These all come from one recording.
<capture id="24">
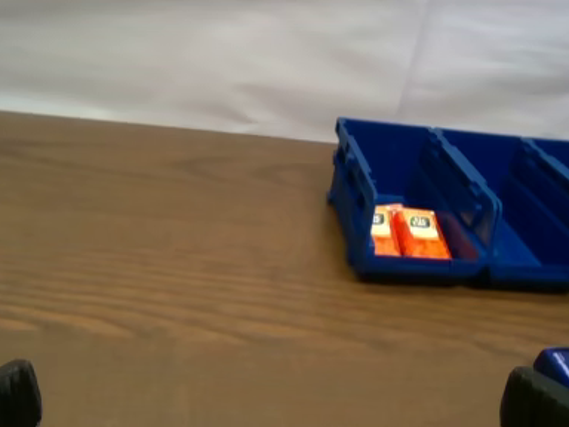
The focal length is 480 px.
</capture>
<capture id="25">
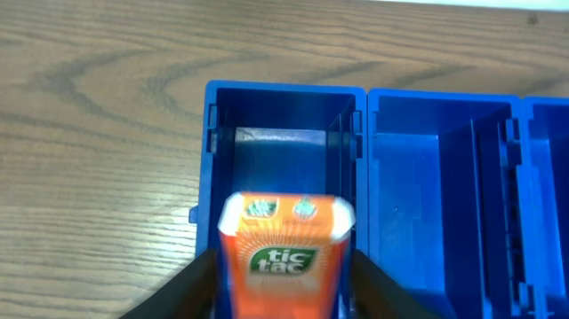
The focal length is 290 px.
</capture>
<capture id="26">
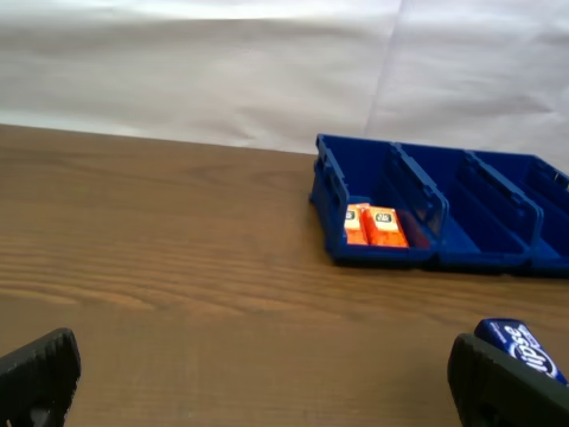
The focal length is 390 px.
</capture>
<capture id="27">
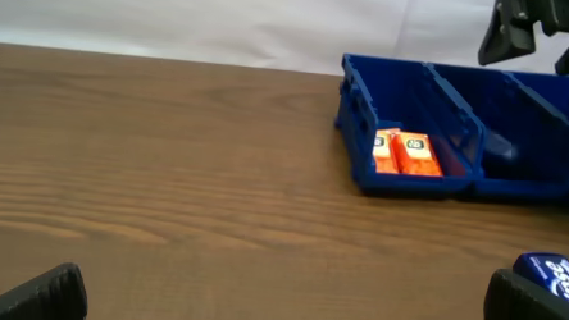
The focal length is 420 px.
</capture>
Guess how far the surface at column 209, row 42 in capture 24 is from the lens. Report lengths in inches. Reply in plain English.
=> Roughly 21.8 in from the viewpoint.
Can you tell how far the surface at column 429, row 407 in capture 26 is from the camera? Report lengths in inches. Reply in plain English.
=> It's about 11.0 in away.
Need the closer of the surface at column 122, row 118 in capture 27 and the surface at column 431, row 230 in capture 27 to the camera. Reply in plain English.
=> The surface at column 431, row 230 in capture 27 is closest.
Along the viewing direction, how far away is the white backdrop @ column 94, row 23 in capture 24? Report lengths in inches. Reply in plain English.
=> It's 21.1 in away.
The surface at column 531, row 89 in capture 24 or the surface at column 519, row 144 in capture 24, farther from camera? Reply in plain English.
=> The surface at column 531, row 89 in capture 24 is deeper.
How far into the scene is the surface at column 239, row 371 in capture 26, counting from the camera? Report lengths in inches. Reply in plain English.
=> 10.9 in or so.
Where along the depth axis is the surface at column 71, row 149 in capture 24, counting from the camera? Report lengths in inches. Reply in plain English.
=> It's about 20.4 in away.
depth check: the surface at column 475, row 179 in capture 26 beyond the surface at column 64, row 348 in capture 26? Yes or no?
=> yes
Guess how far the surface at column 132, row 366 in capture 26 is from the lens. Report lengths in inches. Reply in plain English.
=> 10.4 in.
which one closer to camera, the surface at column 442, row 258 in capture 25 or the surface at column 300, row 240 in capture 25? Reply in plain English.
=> The surface at column 300, row 240 in capture 25 is nearer the lens.
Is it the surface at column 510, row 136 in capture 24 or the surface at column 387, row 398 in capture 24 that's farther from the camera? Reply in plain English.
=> The surface at column 510, row 136 in capture 24 is deeper.
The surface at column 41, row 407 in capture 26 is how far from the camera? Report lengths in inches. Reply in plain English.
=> I'd say 3.3 in.
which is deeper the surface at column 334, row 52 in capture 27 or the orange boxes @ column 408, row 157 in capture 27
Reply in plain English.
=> The surface at column 334, row 52 in capture 27.
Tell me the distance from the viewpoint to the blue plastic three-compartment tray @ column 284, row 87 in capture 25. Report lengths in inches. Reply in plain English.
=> It's about 7.0 in away.
